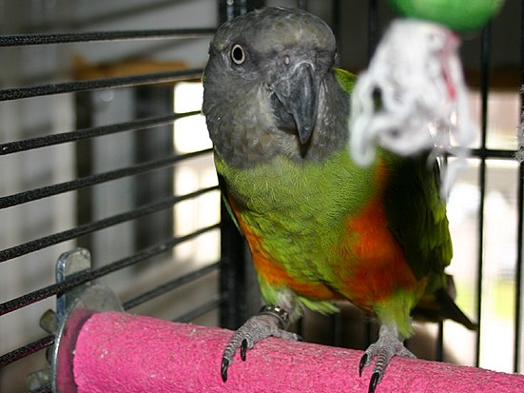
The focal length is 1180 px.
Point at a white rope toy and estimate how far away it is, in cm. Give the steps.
Location: (413, 95)
Edge pixels: (397, 152), (430, 23)
Apparent size = √((430 - 397)² + (152 - 23)²) = 133 px
Physical size ≈ 4.1 cm
Depth = focal length × physical size / apparent size = 1180 × 4.1 / 133 = 36.4 cm
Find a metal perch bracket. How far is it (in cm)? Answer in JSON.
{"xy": [65, 348], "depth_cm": 58.1}
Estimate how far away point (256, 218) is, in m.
0.62
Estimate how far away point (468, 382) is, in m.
0.52
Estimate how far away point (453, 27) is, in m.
0.36
